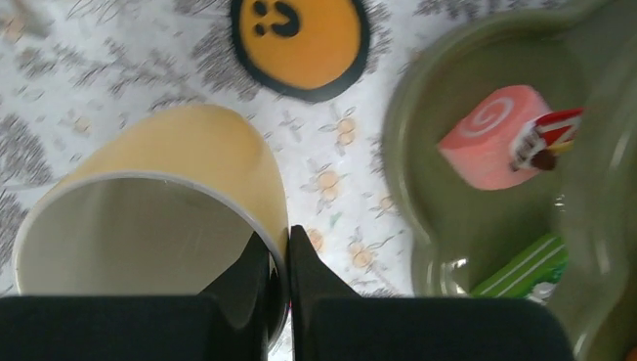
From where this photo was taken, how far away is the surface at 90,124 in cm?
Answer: Close to 25 centimeters.
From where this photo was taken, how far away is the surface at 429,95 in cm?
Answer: Close to 26 centimeters.
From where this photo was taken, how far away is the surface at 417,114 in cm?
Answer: Close to 26 centimeters.
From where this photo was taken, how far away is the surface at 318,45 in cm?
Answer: Close to 26 centimeters.
